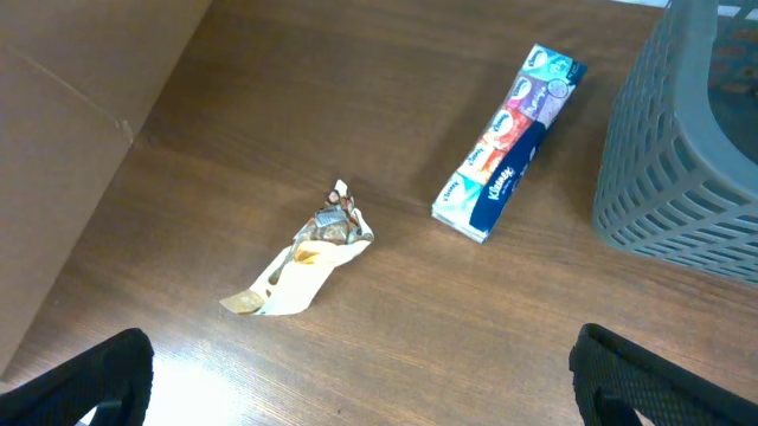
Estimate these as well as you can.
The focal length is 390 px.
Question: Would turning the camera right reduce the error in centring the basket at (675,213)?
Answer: Yes

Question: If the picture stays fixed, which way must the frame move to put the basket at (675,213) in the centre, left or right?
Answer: Right

